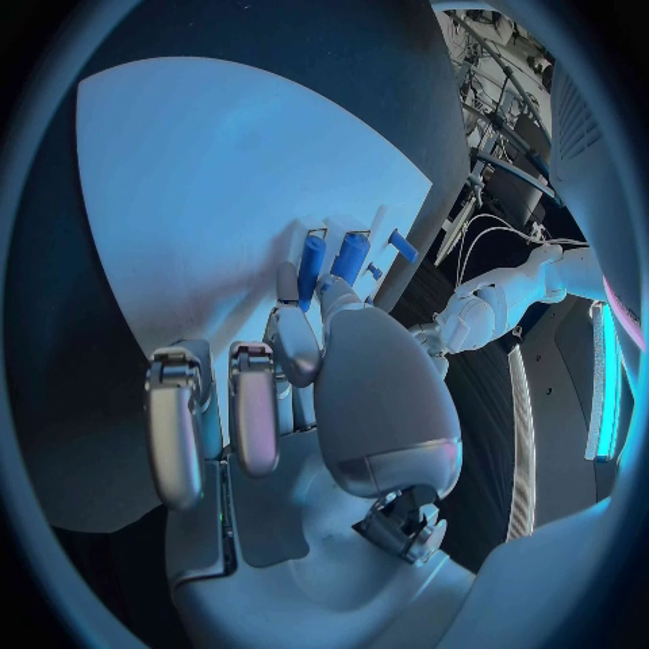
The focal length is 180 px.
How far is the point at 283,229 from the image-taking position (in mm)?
116

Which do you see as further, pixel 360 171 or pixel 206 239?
pixel 360 171

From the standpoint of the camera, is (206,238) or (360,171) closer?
(206,238)

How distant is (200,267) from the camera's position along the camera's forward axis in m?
0.088

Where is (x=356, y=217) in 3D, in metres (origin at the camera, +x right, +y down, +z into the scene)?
(0.036, -0.083, 0.163)

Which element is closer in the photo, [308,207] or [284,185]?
[284,185]

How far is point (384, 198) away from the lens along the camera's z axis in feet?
0.580

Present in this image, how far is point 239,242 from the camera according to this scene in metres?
0.098

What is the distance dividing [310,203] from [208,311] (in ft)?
0.301

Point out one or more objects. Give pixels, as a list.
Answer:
- upright-lying blue cylinder [314, 264]

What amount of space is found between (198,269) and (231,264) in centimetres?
2.2

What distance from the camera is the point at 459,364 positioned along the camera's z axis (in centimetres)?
125.6

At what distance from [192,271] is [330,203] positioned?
10.5 cm

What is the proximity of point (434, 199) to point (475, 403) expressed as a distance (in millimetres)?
1485

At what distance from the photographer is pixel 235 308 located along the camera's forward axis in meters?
0.126

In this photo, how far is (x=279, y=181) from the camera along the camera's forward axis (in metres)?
0.092

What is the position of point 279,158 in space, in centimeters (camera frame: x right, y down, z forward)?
(-2.2, -7.3, 8.3)

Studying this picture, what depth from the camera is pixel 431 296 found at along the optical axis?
5.302 feet
